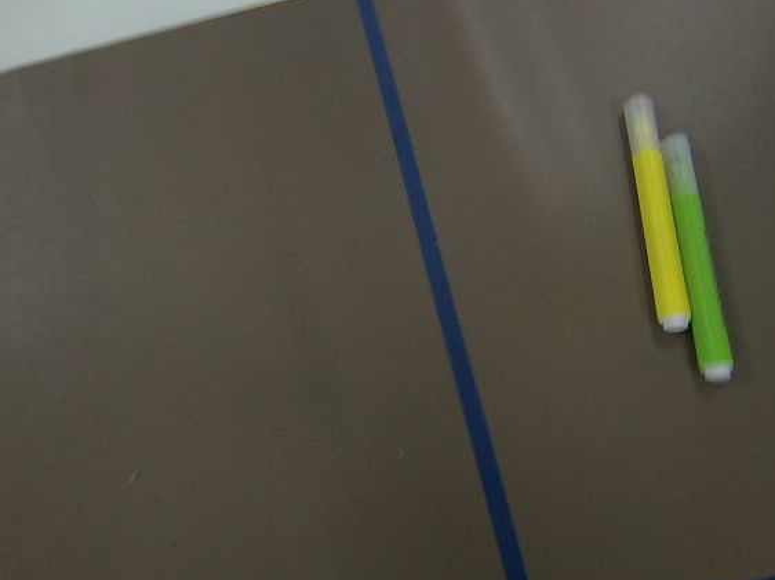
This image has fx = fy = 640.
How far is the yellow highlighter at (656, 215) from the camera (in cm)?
36.6
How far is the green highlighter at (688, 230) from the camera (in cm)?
34.8
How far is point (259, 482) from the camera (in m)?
0.363
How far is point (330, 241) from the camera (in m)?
0.382
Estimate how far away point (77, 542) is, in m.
0.375
